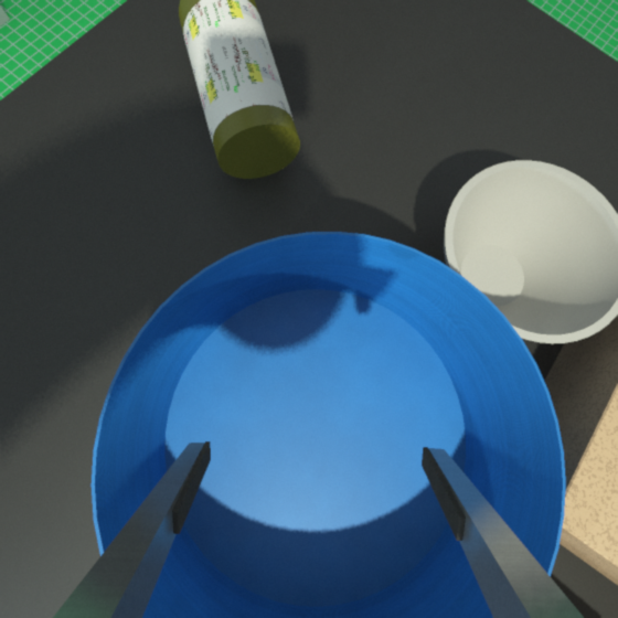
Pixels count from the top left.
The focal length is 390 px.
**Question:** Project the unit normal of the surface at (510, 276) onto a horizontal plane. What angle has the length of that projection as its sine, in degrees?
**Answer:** About 0°

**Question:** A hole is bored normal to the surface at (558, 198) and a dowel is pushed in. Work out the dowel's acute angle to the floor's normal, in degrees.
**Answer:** About 65°

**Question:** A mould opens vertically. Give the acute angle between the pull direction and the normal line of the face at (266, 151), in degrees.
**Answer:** About 90°

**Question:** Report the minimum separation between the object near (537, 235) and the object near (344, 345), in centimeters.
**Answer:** About 0.9 cm

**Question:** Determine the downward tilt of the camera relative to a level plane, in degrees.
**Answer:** About 76°

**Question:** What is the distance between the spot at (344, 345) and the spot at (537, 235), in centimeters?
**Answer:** About 16.2 cm

